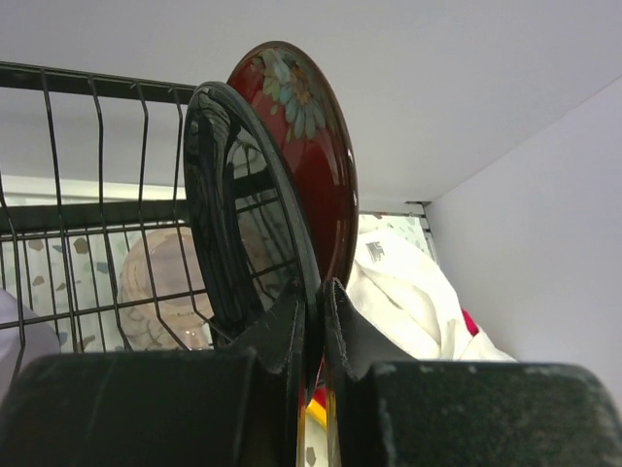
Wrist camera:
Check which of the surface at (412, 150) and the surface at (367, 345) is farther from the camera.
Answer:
The surface at (412, 150).
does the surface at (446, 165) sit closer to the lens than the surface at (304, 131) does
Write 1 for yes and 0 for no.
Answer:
0
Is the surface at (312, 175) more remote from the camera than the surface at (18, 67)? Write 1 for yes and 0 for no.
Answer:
0
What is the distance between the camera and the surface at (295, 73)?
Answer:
0.173 m.
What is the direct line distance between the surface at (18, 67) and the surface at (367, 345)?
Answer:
0.230 m.
